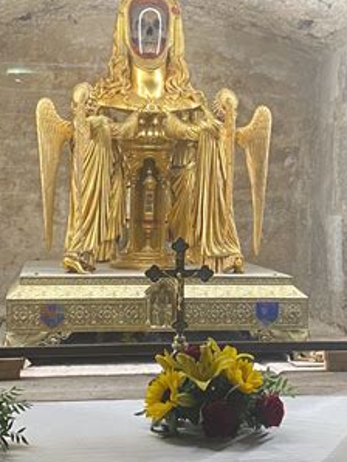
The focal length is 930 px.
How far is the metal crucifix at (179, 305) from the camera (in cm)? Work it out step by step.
Edges: (181, 238), (174, 352)
Real span ~ 35.4 cm
Span in pixels = sqrt((181 - 174)**2 + (352 - 238)**2) = 114 px
Depth = focal length * real span / span in pixels = 930 * 35.4 / 114 = 288.8 cm
